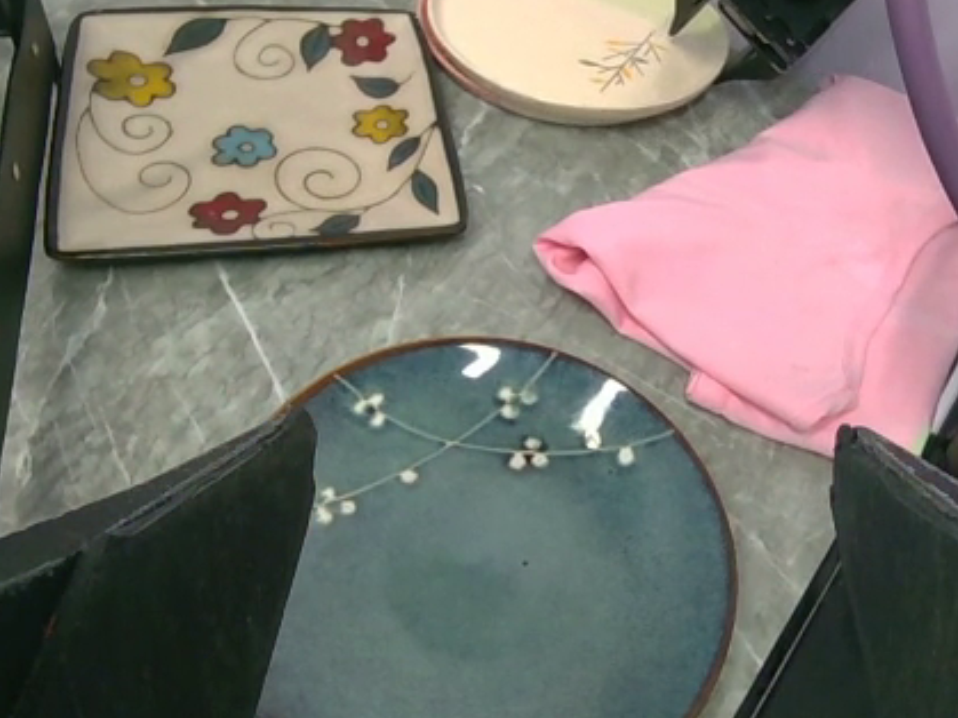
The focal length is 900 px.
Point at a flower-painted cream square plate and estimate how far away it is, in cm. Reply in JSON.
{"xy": [241, 129], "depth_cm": 52.1}
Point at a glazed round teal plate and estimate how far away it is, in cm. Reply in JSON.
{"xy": [506, 632], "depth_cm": 36.4}
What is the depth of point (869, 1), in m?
0.64
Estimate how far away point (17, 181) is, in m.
0.42
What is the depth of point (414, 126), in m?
0.54
